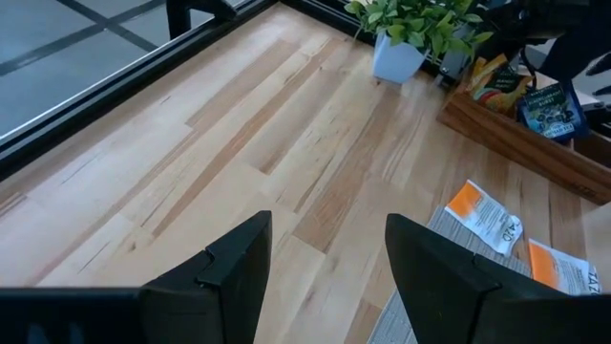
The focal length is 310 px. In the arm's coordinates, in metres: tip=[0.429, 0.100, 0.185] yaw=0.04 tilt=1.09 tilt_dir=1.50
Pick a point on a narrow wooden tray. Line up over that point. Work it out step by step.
Narrow wooden tray: pixel (579, 173)
Spot straight below the gripper: below the picture
Offset right in the picture ≈ 0.374 m
Offset up in the picture ≈ 0.205 m
Picture right, in the arm's axes = (cos(yaw), sin(yaw)) = (cos(0.04), sin(0.04)) = (0.999, 0.040)
Picture up, in the arm's axes = (-sin(yaw), cos(yaw)) = (-0.040, 0.999)
Move = offset right * picture right + offset up * picture up = 0.374 * (0.999, 0.040) + 0.205 * (-0.040, 0.999) = (0.365, 0.220) m
New position = tip + move = (0.429, 0.100) + (0.365, 0.220) = (0.794, 0.320) m
Distance to move = sqrt(0.365^2 + 0.220^2) = 0.426 m
Lined up to begin with (within 0.02 m)? 0.426 >= 0.02, so no
